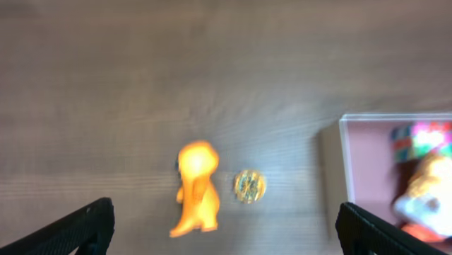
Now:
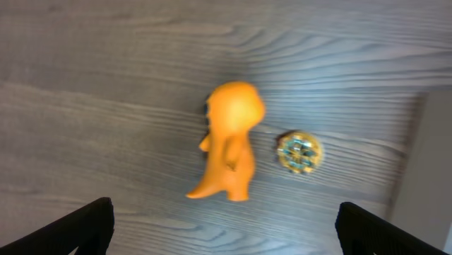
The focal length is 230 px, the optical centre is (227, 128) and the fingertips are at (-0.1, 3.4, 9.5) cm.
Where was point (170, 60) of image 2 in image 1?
[148, 139]
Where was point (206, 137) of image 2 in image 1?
[180, 188]
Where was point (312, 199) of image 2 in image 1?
[269, 223]
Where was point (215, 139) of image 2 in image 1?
[186, 184]
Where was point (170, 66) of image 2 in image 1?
[148, 143]
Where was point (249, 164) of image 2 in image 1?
[214, 199]
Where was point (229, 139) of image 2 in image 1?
[195, 181]
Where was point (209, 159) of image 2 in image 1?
[184, 202]
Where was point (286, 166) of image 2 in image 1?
[243, 200]
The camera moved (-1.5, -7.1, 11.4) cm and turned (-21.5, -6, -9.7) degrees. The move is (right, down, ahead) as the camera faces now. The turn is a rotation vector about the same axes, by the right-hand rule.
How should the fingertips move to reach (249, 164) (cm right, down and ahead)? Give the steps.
Match in image 1: (214, 199)
Lens distortion: small
With the camera's turn undone = (214, 199) rotated by (21.5, 6, 9.7) degrees = (234, 110)
Parallax in y = 110 - 164 = -54 px
Pixels from centre = 110 - 128 = -18 px
Depth = (focal length * move down - pixels from centre * move ahead) / parallax = (230 * (-7.1) - (-18) * 11.4) / (-54) = (-1633 - (-205.2)) / (-54) = -1427.8 / (-54) = 26.4 cm
Right of the camera = (x - centre x) * depth / focal length = (249 - 227) * 26.4 / 230 = 2.5 cm
Down from the camera = (y - centre y) * depth / focal length = (164 - 128) * 26.4 / 230 = 4.1 cm
Offset = (right, down, depth) - fingertips = (2.5, 4.1, 26.4) - (-0.1, 3.4, 9.5) = (2.6, 0.7, 16.9) cm
Between the fingers? no
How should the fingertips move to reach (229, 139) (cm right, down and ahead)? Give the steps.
Match in image 1: (195, 181)
Lens distortion: small
With the camera's turn undone = (195, 181) rotated by (21.5, 6, 9.7) degrees = (219, 90)
Parallax in y = 90 - 139 = -49 px
Pixels from centre = 90 - 128 = -38 px
Depth = (focal length * move down - pixels from centre * move ahead) / parallax = (230 * (-7.1) - (-38) * 11.4) / (-49) = (-1633 - (-433.2)) / (-49) = -1199.8 / (-49) = 24.5 cm
Right of the camera = (x - centre x) * depth / focal length = (229 - 227) * 24.5 / 230 = 0.2 cm
Down from the camera = (y - centre y) * depth / focal length = (139 - 128) * 24.5 / 230 = 1.2 cm
Offset = (right, down, depth) - fingertips = (0.2, 1.2, 24.5) - (-0.1, 3.4, 9.5) = (0.3, -2.2, 15.0) cm
Between the fingers? no
